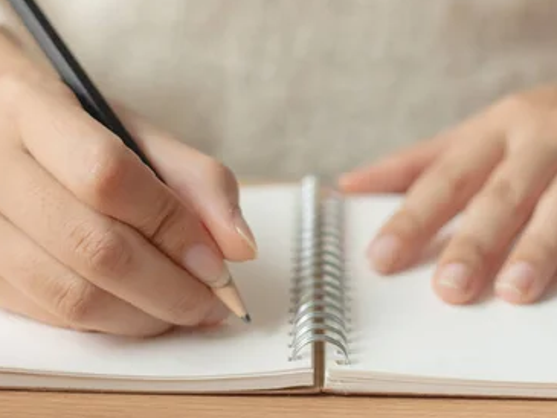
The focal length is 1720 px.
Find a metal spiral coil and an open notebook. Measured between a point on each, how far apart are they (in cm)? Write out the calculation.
Metal spiral coil: pixel (319, 275), depth ≈ 62.1 cm
Open notebook: pixel (356, 325), depth ≈ 59.6 cm
Gap across the image ≈ 2.0 cm
Depth gap = 62.1 - 59.6 = 2.5 cm
Total distance = √(gap across the image² + depth gap²) = √(2.0² + 2.5²) = 3.2 cm
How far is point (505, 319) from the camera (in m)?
0.599
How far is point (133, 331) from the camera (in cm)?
58.1
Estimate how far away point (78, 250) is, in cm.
57.1
